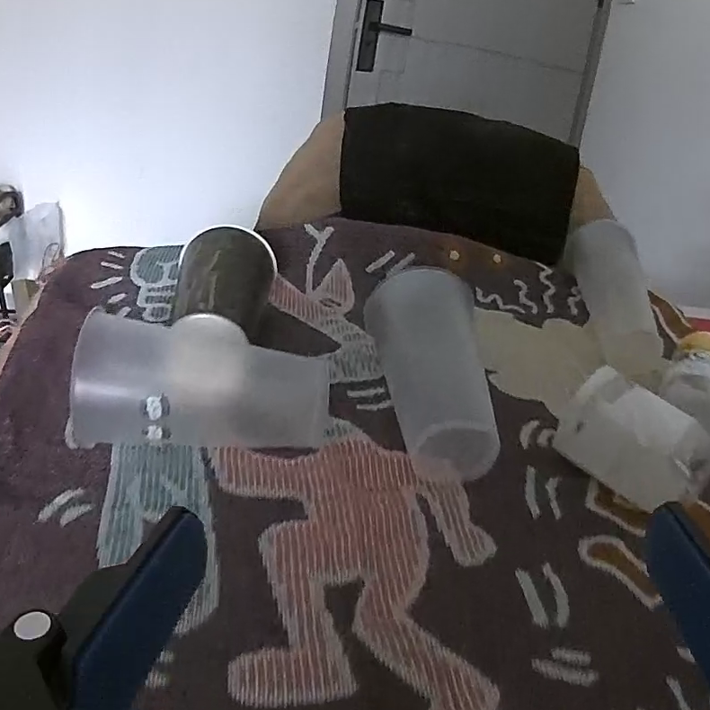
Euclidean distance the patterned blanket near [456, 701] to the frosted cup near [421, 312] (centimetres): 25.5
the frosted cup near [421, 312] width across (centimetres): 6.4
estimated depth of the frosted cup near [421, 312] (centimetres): 38.8
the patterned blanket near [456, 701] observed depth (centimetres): 21.6
